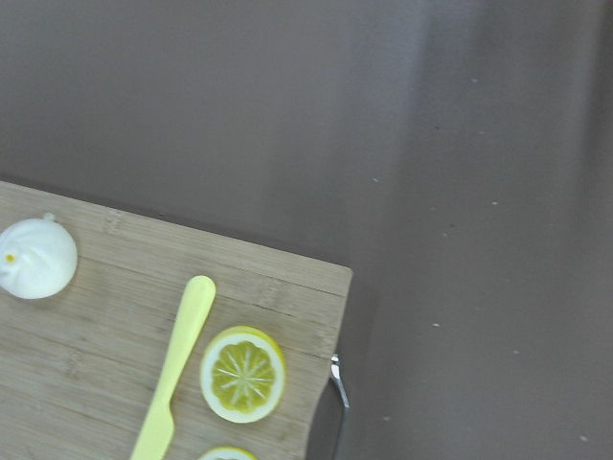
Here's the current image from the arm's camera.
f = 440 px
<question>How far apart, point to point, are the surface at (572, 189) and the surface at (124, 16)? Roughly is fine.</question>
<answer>about 38 centimeters</answer>
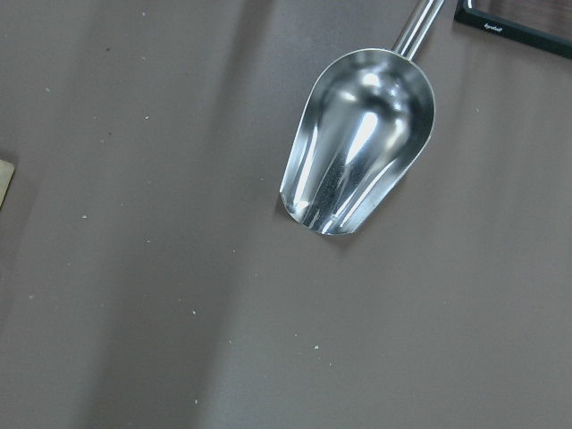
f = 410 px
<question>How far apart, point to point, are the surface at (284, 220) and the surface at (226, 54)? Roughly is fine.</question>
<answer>about 15 centimeters</answer>
